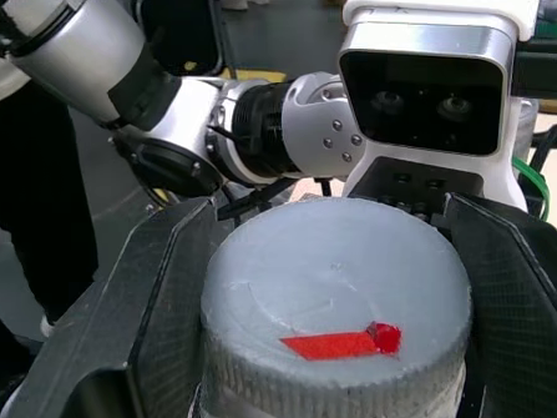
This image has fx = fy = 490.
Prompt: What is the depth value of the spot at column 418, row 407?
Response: Estimated at 2.9in.

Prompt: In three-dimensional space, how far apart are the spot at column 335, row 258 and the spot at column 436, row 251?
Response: Roughly 0.8in.

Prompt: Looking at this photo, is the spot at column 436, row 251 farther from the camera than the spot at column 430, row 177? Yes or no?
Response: no

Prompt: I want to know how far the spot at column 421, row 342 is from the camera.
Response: 3.0in, roughly.

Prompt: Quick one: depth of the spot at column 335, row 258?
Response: Depth: 3.5in.

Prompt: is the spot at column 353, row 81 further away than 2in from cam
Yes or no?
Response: yes

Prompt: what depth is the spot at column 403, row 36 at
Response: I'd say 4.5in.

